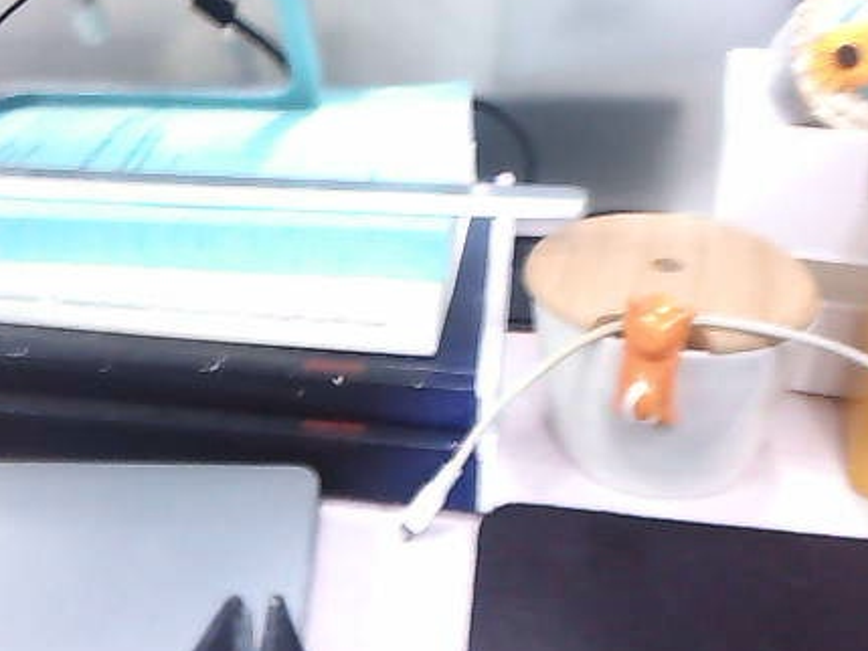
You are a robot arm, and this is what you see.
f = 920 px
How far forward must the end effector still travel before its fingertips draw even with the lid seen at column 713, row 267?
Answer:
Close to 23 cm.
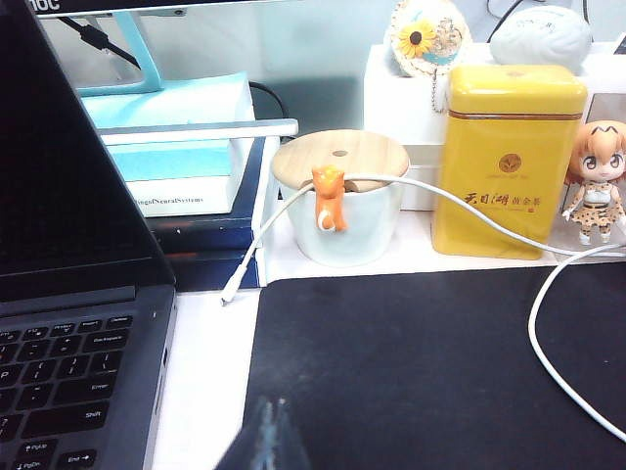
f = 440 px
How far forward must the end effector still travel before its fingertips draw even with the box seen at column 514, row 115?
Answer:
Close to 23 cm.
